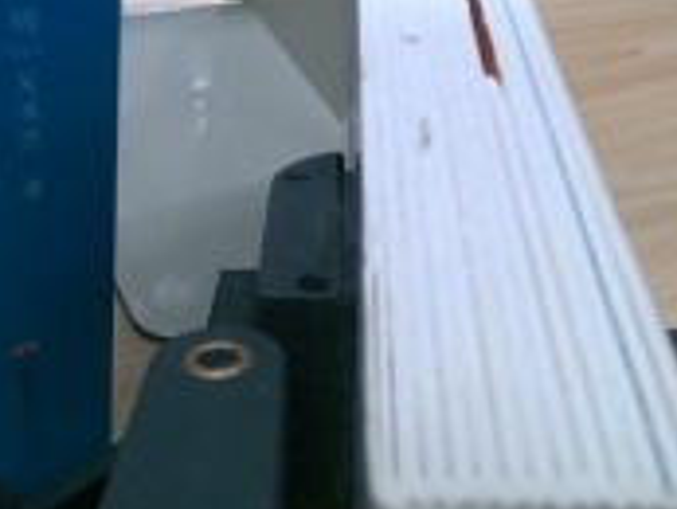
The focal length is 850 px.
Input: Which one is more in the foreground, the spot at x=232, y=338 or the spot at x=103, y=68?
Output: the spot at x=232, y=338
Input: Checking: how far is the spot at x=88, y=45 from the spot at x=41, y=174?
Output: about 2.0 cm
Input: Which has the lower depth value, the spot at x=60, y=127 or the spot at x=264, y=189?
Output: the spot at x=60, y=127
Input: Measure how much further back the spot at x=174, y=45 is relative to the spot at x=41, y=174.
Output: about 16.8 cm
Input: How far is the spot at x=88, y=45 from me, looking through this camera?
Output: about 9.8 cm
